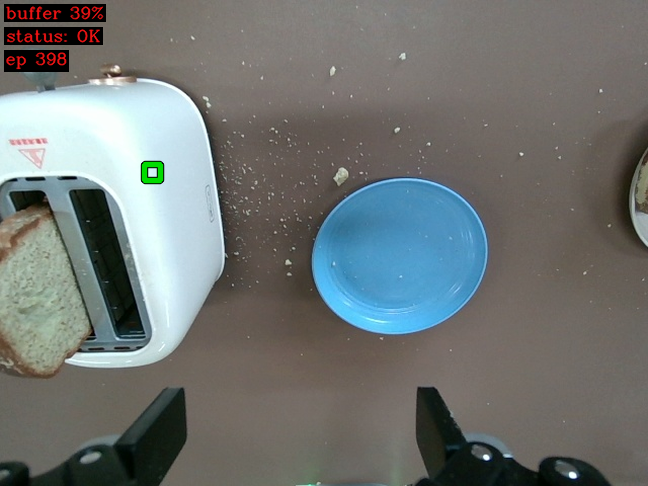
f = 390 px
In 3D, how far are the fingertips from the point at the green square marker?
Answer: About 0.198 m straight-line.
